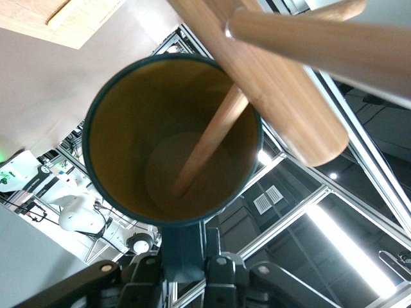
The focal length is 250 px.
Along the viewing direction, how far away is pixel column 97, row 63? [m] Round it.
Roughly 0.87 m.
Which is at a greater distance from the camera, the thin peg at column 212, row 137 or pixel column 321, row 187?
Pixel column 321, row 187.
Give me the depth of pixel column 326, row 178. [m] Round it.
Roughly 1.31 m.
Distance to pixel column 30, row 169 exceeds distance to pixel column 146, row 165 by how much? [m] Round it.
Roughly 0.88 m.
Depth to pixel column 136, row 86, please. [m] Round it.
Roughly 0.11 m.
